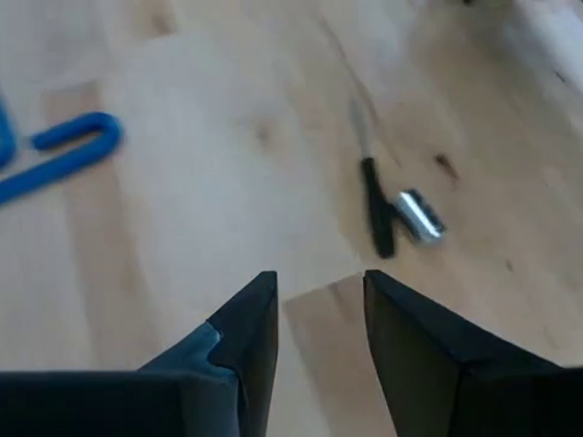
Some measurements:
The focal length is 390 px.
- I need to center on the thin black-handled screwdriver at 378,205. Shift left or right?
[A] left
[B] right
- [B] right
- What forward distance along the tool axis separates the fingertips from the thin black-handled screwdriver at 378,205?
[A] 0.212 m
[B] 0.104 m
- [B] 0.104 m
